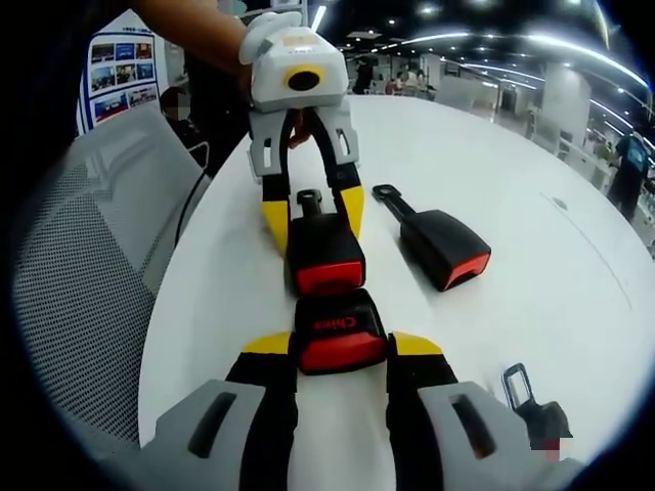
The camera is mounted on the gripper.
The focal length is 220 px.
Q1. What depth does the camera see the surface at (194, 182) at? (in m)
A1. 0.308 m

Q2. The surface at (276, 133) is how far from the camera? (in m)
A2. 0.162 m

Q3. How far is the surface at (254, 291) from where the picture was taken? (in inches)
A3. 6.3 in

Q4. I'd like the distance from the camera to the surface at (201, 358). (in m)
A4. 0.115 m

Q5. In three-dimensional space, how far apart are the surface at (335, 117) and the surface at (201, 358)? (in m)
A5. 0.221 m

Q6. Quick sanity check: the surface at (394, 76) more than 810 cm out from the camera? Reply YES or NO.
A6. NO

